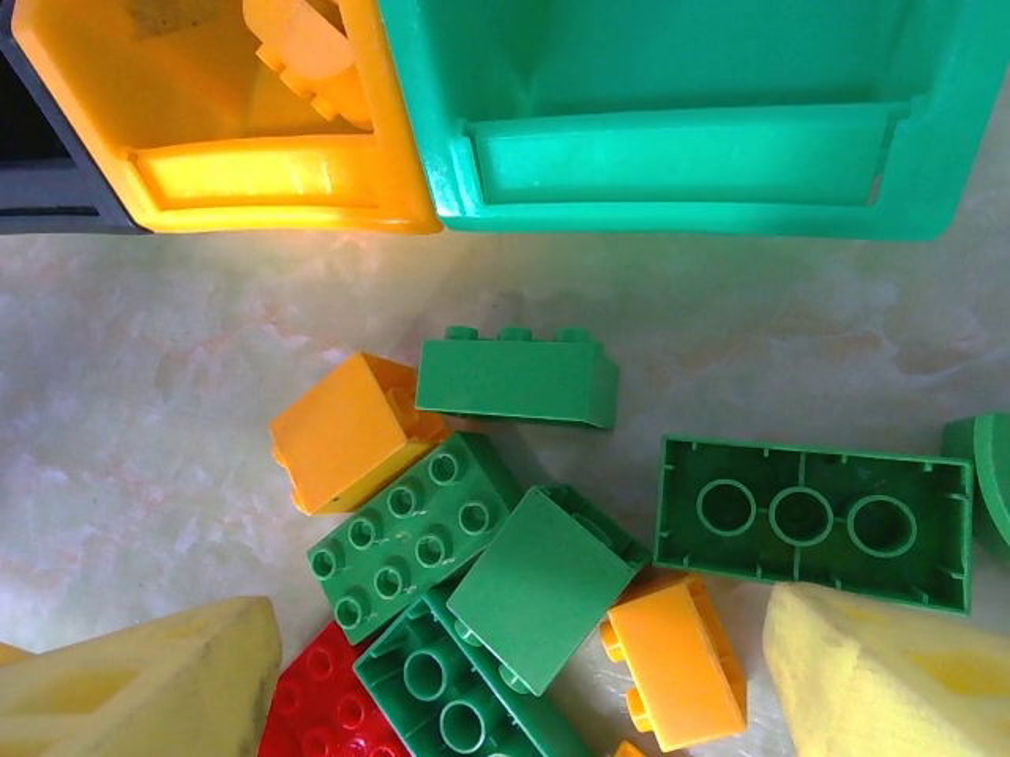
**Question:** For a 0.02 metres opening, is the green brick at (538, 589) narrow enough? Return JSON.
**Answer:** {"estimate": false}

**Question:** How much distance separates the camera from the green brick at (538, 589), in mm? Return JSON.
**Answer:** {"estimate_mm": 146}

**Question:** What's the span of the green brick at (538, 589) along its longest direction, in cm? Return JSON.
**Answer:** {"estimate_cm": 4.7}

